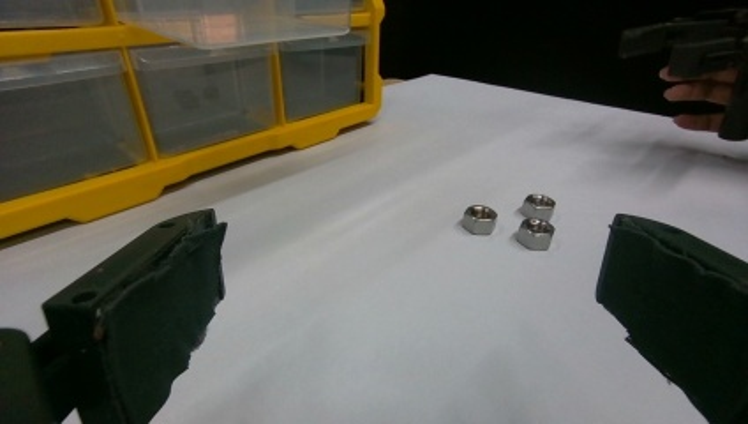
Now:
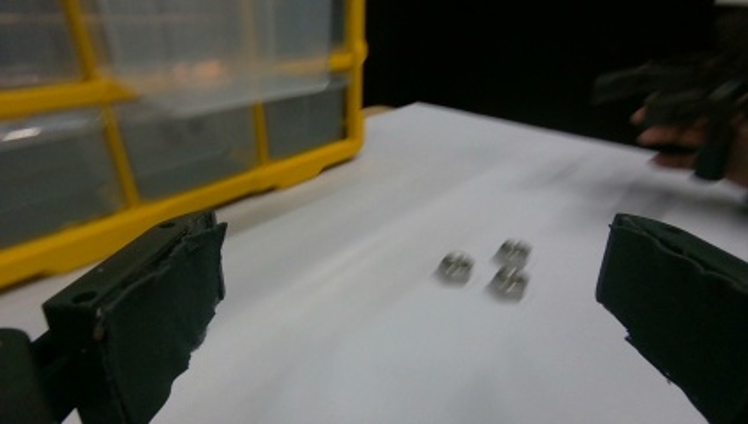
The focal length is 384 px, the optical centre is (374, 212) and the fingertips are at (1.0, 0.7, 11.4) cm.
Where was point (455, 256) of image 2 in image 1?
[476, 210]
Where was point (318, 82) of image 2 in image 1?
[339, 29]
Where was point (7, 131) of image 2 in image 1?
[23, 71]
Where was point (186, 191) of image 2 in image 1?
[203, 147]
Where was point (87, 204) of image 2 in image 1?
[107, 155]
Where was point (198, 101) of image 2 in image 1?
[218, 44]
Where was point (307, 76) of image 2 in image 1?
[327, 26]
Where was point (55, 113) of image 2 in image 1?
[74, 57]
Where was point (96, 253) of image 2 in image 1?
[118, 204]
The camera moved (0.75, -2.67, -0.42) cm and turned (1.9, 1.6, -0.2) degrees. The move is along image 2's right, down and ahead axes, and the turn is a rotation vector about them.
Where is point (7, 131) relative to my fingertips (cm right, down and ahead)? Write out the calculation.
Same point in image 1: (23, 71)
Lens distortion: small
Corrected for the turn = (23, 71) rotated by (-1.9, -1.6, 0.2) degrees = (8, 81)
Parallax in y = 81 - 131 = -50 px
Pixels from centre = 81 - 212 = -131 px
Depth = (focal length · move down - pixels from centre · move ahead) / parallax = (384 · (-2.67) - (-131) · (-0.42)) / (-50) = (-1025.28 - 55.02) / (-50) = -1080.3 / (-50) = 21.6 cm
Right of the camera ≈ -20.8 cm
Down from the camera ≈ -4.6 cm
From the fingertips = (right, down, depth) - fingertips = (-20.8, -4.6, 21.6) - (1.0, 0.7, 11.4) = (-21.8, -5.3, 10.2) cm
If I closed now, would that point be between the fingertips? no
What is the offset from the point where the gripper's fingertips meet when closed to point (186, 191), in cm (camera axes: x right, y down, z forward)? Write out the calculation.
Same point in image 1: (203, 147)
Lens distortion: small
Corrected for the turn = (203, 147) rotated by (-1.9, -1.6, 0.2) degrees = (191, 159)
Parallax in y = 159 - 191 = -32 px
Pixels from centre = 159 - 212 = -53 px
Depth = (focal length · move down - pixels from centre · move ahead) / parallax = (384 · (-2.67) - (-53) · (-0.42)) / (-32) = (-1025.28 - 22.26) / (-32) = -1047.54 / (-32) = 32.7 cm
Right of the camera = (x - centre x) · depth / focal length = (186 - 374) · 32.7 / 384 = -16.0 cm
Down from the camera = (y - centre y) · depth / focal length = (191 - 212) · 32.7 / 384 = -1.8 cm
From the fingertips = (right, down, depth) - fingertips = (-16.0, -1.8, 32.7) - (1.0, 0.7, 11.4) = (-17.0, -2.5, 21.3) cm
If I closed now, would that point be between the fingertips? no
